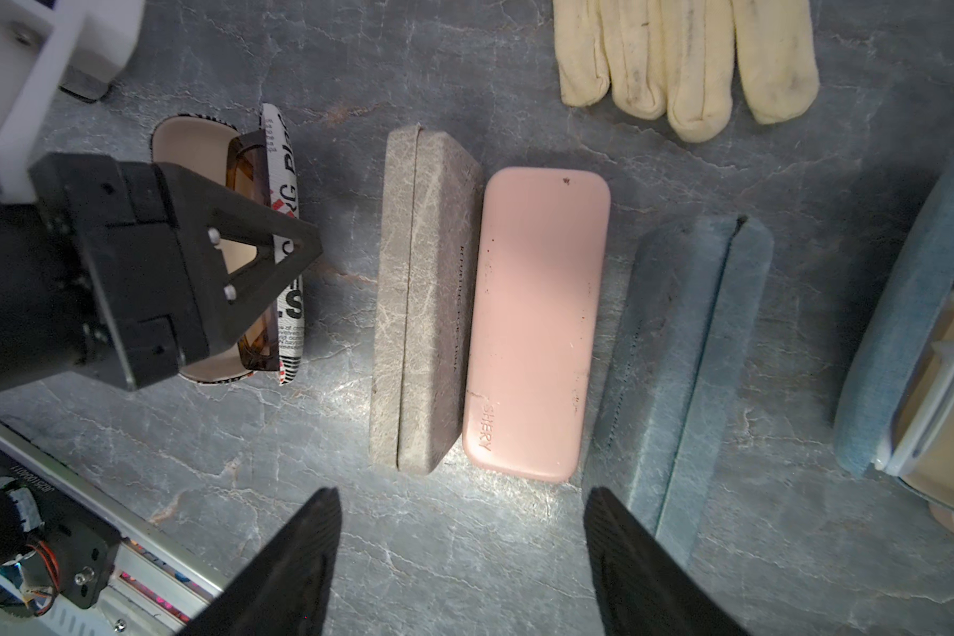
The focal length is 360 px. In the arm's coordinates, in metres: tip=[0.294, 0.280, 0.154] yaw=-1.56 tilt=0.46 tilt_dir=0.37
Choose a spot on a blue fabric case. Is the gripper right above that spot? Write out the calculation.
Blue fabric case: pixel (686, 357)
Where the gripper would land: (493, 395)
Offset right in the picture ≈ 0.086 m
Offset up in the picture ≈ 0.029 m
Picture right, in the arm's axes = (cos(yaw), sin(yaw)) = (cos(-1.56), sin(-1.56)) = (0.011, -1.000)
Picture up, in the arm's axes = (-sin(yaw), cos(yaw)) = (1.000, 0.011)
Move = offset right · picture right + offset up · picture up = 0.086 · (0.011, -1.000) + 0.029 · (1.000, 0.011) = (0.030, -0.086) m
Goal = tip + move = (0.294, 0.280) + (0.030, -0.086) = (0.324, 0.194) m
Length of the move = √(0.030² + (-0.086)²) = 0.091 m
Lined up (within 0.02 m)? 0.091 ≥ 0.02, so no
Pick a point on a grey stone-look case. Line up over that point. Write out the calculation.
Grey stone-look case: pixel (420, 301)
Where the gripper would land: (493, 395)
Offset right in the picture ≈ -0.032 m
Offset up in the picture ≈ 0.051 m
Picture right, in the arm's axes = (cos(yaw), sin(yaw)) = (cos(-1.56), sin(-1.56)) = (0.011, -1.000)
Picture up, in the arm's axes = (-sin(yaw), cos(yaw)) = (1.000, 0.011)
Move = offset right · picture right + offset up · picture up = -0.032 · (0.011, -1.000) + 0.051 · (1.000, 0.011) = (0.051, 0.033) m
Goal = tip + move = (0.294, 0.280) + (0.051, 0.033) = (0.345, 0.313) m
Length of the move = √(0.051² + 0.033²) = 0.061 m
Lined up before moving (within 0.02 m)? 0.061 ≥ 0.02, so no
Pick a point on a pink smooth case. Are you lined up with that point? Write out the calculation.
Pink smooth case: pixel (533, 318)
Where the gripper would land: (493, 395)
Offset right in the picture ≈ 0.022 m
Offset up in the picture ≈ 0.042 m
Picture right, in the arm's axes = (cos(yaw), sin(yaw)) = (cos(-1.56), sin(-1.56)) = (0.011, -1.000)
Picture up, in the arm's axes = (-sin(yaw), cos(yaw)) = (1.000, 0.011)
Move = offset right · picture right + offset up · picture up = 0.022 · (0.011, -1.000) + 0.042 · (1.000, 0.011) = (0.042, -0.022) m
Goal = tip + move = (0.294, 0.280) + (0.042, -0.022) = (0.336, 0.258) m
Length of the move = √(0.042² + (-0.022)²) = 0.047 m
Lined up (within 0.02 m)? 0.047 ≥ 0.02, so no
